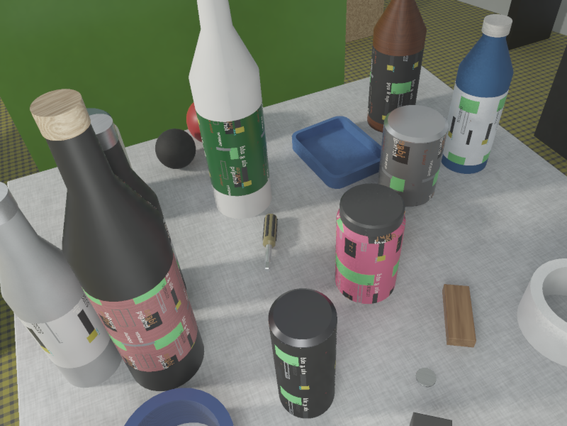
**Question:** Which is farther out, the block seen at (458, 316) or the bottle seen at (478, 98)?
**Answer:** the bottle

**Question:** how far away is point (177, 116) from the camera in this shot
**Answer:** about 1100 millimeters

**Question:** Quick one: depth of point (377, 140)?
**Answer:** about 744 millimeters

